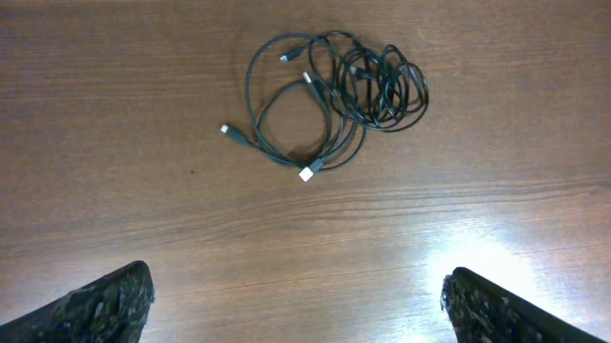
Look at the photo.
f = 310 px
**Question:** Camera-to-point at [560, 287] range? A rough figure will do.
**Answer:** It's about 42 cm away.

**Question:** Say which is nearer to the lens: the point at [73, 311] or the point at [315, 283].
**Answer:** Going with the point at [73, 311].

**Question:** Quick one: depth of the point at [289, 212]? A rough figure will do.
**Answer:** It's about 37 cm away.

